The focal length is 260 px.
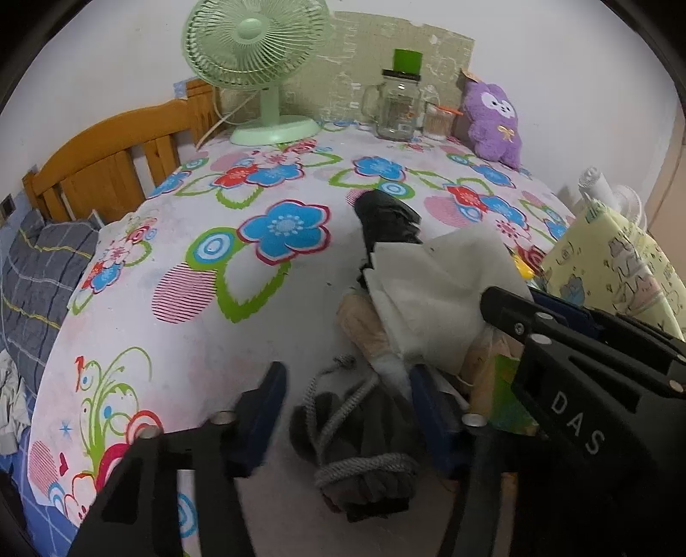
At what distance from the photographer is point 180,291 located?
0.171 meters

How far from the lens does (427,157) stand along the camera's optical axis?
37.6 centimetres

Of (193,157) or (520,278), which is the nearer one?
(520,278)

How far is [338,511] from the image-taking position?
93 millimetres

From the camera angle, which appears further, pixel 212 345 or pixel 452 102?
pixel 452 102

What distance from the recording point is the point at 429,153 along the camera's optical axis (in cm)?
39.4

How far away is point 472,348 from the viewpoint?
12.2cm

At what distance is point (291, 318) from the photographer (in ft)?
0.538

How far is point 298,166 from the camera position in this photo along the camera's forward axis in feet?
1.028

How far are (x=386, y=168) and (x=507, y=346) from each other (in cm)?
29.0

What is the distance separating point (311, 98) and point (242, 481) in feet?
2.111

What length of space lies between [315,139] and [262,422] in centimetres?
45.0

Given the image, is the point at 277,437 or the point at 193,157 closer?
the point at 277,437

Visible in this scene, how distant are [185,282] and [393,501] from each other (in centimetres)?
19.5

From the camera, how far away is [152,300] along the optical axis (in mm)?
163

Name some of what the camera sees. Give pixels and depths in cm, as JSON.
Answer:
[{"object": "grey drawstring pouch", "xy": [364, 462], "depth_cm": 8.4}]

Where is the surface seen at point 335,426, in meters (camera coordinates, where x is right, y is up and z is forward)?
(-0.004, -0.052, 0.099)

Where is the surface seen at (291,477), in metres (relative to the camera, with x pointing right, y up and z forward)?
(-0.026, -0.087, 0.104)
